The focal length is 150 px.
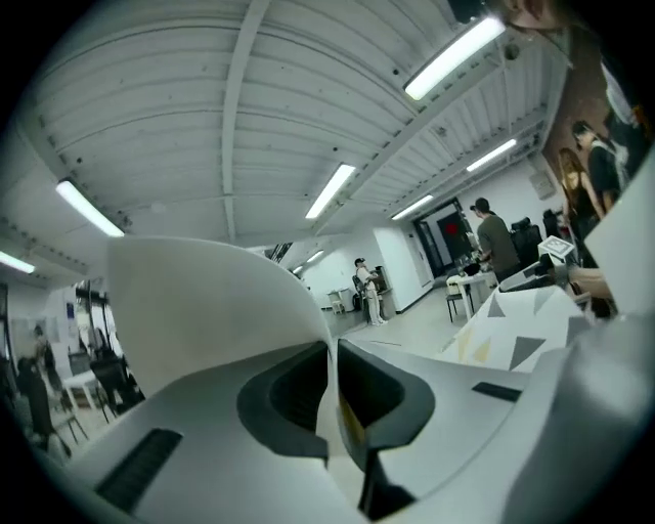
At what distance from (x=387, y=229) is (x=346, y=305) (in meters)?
2.718

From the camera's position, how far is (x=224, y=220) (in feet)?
8.243

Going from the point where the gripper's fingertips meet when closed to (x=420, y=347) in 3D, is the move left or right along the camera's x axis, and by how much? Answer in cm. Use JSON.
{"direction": "right", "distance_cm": 131.2}

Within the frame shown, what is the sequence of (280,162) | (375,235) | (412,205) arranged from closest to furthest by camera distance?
(280,162) → (412,205) → (375,235)

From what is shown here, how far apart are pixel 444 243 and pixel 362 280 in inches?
141.81

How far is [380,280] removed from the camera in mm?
3987

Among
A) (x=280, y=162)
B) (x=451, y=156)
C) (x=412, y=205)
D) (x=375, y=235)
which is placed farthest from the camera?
(x=375, y=235)

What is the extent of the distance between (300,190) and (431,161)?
264.1 cm

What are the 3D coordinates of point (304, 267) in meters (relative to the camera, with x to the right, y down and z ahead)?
(-1.060, 0.172, 6.181)

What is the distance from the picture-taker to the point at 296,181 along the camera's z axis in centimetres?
224.6

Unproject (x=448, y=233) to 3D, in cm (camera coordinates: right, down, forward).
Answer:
(406.3, -102.0, 450.0)

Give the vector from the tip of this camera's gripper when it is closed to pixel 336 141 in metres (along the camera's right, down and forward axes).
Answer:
(0.063, -1.619, 1.566)

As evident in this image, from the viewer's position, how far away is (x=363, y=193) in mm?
3157

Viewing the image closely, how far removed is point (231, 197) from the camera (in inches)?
70.56

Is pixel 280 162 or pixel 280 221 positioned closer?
pixel 280 162

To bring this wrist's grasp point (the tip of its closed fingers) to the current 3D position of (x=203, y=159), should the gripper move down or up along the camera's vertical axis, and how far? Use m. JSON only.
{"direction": "up", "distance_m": 1.226}

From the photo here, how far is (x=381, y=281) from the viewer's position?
398.4cm

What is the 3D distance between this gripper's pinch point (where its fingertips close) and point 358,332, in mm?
3787

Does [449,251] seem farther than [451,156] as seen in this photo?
Yes

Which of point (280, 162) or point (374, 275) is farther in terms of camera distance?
point (374, 275)

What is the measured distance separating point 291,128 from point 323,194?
0.972m

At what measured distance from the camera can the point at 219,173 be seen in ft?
5.015

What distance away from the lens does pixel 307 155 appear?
1782 mm

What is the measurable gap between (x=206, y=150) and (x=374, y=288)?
386.4 cm

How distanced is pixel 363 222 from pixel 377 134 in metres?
2.622

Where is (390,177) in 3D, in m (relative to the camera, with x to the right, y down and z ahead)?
(1.207, -1.738, 2.764)

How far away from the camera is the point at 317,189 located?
261.3 centimetres
